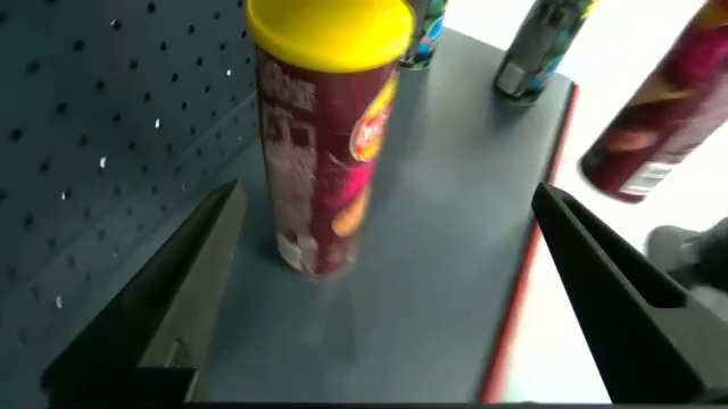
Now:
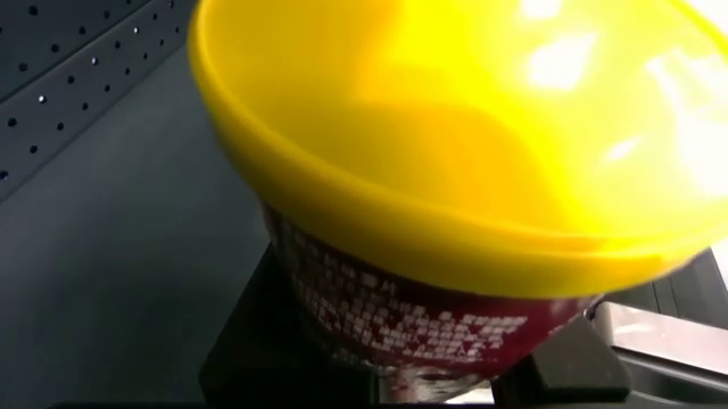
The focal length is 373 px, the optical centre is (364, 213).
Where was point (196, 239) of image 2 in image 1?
hidden
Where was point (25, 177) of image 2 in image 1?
[215, 176]
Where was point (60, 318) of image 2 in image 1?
[240, 282]
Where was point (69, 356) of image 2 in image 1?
[247, 309]
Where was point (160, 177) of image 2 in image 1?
hidden
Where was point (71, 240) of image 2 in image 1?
[245, 227]
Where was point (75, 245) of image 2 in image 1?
[248, 232]
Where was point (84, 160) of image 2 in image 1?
[251, 168]
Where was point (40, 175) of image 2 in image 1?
[223, 176]
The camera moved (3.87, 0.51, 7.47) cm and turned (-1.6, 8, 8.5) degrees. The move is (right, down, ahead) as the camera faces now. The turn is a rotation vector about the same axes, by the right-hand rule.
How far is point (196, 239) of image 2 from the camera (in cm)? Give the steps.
In image 1: hidden, so can't triangulate
Depth by eye: about 24.2 cm
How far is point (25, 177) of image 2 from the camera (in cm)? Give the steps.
In image 1: (215, 176)
Lens distortion: small
Corrected for the turn = (215, 176) rotated by (1.6, -8, -8.5) degrees = (145, 191)
Disparity in x = 145 - 25 = 120 px
Pixels from centre = 145 - 364 = -219 px
Depth = (focal length * move right - pixels from centre * move ahead) / disparity = (373 * 3.87 - (-219) * 7.47) / 120 = (1443.51 - (-1635.93)) / 120 = 3079.44 / 120 = 25.7 cm
